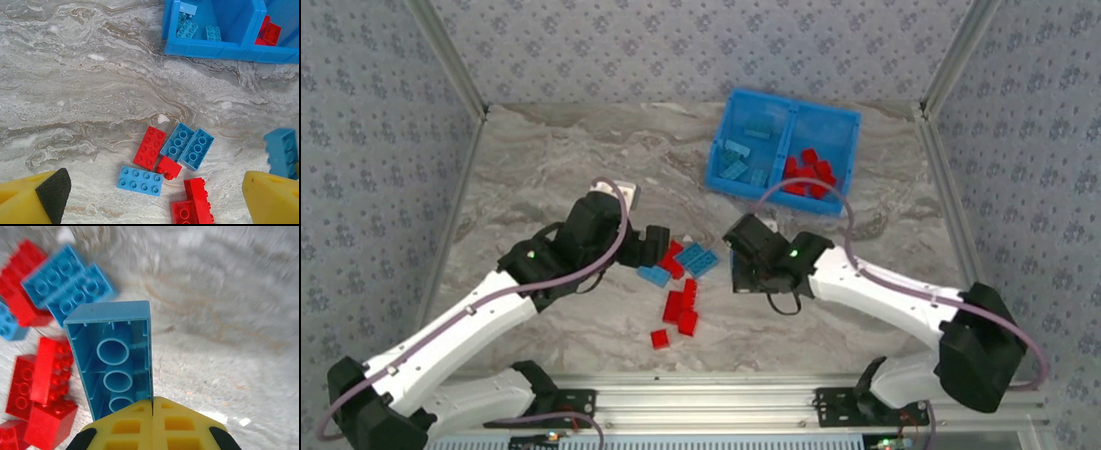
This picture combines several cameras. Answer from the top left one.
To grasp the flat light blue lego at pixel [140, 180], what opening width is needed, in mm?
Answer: 31 millimetres
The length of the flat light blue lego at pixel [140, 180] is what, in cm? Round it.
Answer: 6 centimetres
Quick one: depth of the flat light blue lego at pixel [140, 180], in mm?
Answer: 268 millimetres
